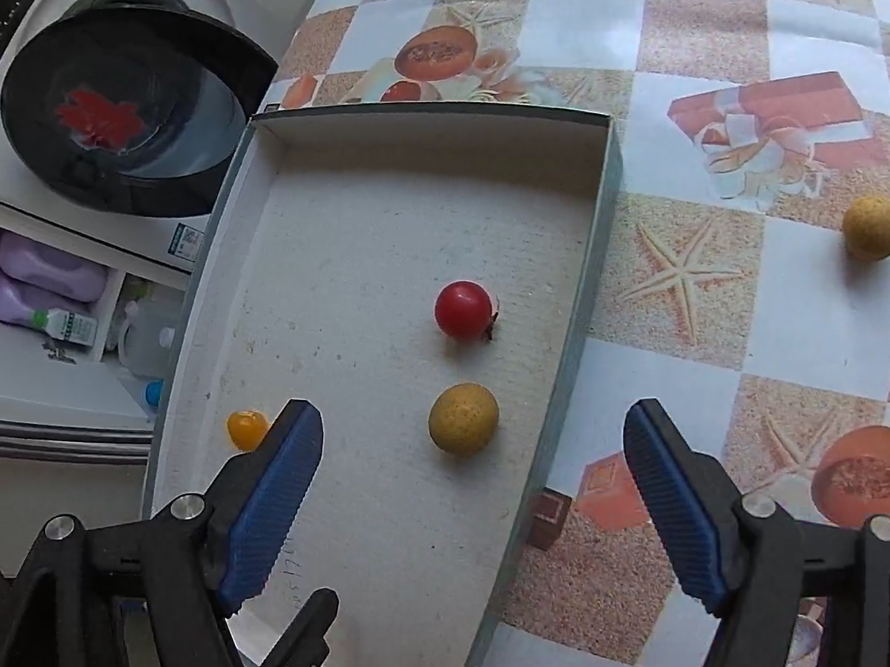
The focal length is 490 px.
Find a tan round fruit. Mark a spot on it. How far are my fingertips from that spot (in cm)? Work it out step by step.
Where the fingertips would meet: at (475, 415), depth ≈ 12.9 cm
Tan round fruit: at (464, 413), depth ≈ 17.3 cm
Ahead = object depth - fingertip depth = 17.3 - 12.9 = 4.4 cm
Right of the fingertips ≈ -0.4 cm
Down from the fingertips ≈ 1.1 cm
Distance = √(ahead² + right² + down²) = √(4.4² + (-0.4)² + 1.1²) = 4.6 cm
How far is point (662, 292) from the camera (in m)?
0.18
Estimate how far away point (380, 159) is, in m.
0.25
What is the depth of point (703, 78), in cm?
19.2
